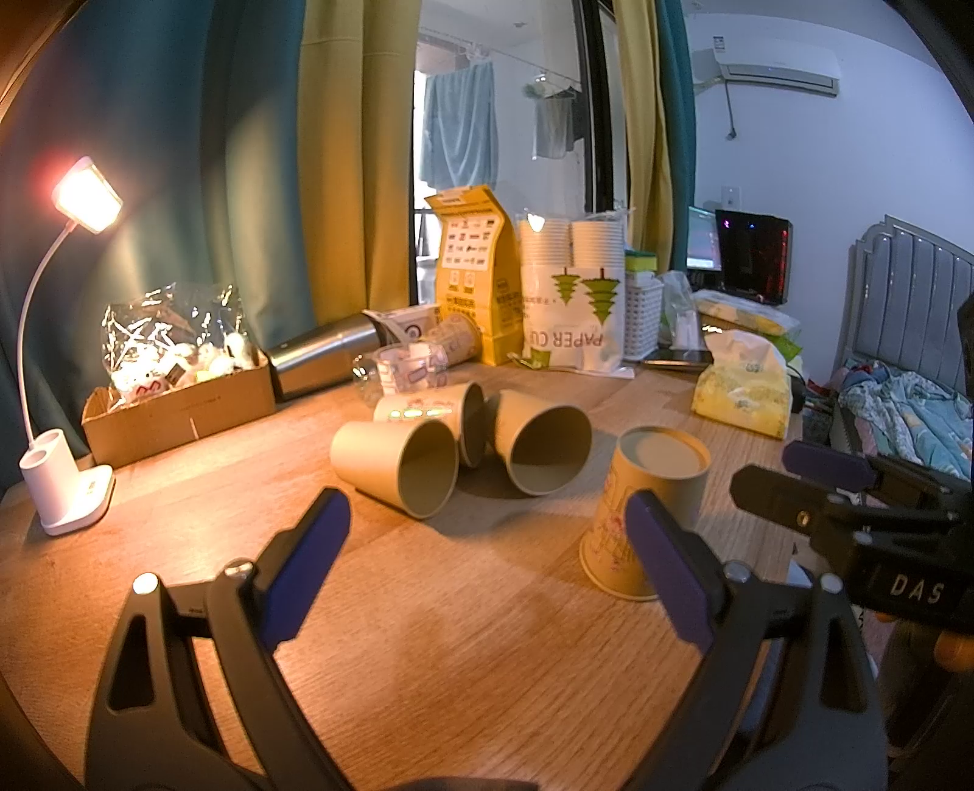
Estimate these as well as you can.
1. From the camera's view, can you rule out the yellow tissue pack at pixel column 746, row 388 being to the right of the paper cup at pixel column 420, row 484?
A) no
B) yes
A
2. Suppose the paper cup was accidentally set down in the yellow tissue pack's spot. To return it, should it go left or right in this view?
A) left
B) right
A
